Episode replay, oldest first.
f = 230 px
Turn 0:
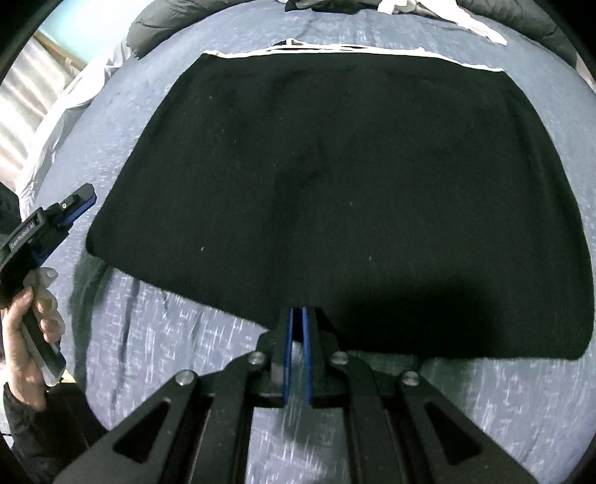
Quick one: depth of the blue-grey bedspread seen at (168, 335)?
0.133 metres.
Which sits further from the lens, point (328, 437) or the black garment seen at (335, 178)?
The black garment seen at (335, 178).
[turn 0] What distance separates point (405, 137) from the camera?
0.127 metres.
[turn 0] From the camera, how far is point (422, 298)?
0.106 metres.
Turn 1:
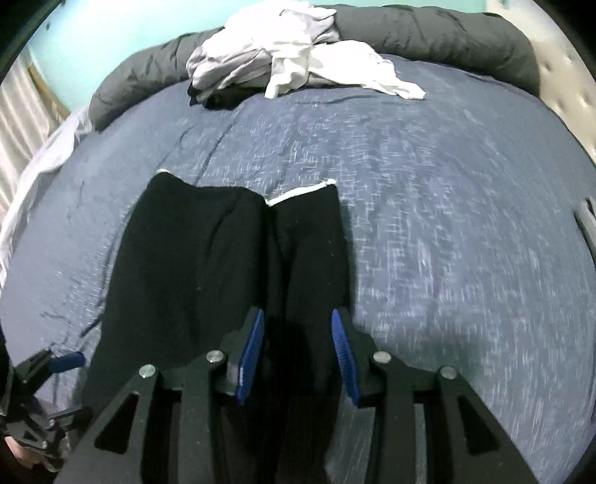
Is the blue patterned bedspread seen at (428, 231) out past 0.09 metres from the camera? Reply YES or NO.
YES.
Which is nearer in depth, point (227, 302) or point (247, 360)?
Point (247, 360).
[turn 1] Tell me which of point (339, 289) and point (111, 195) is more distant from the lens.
Point (111, 195).
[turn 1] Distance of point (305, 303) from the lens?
0.151 metres.
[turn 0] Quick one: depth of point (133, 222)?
0.160 metres.
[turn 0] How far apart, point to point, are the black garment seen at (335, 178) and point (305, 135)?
0.041 metres.
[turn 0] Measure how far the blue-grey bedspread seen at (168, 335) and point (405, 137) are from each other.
0.211 metres.
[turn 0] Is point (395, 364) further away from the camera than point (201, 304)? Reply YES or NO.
NO.
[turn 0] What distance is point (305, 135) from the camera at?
0.142 metres.
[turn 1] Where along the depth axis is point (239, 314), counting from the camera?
0.141 metres.
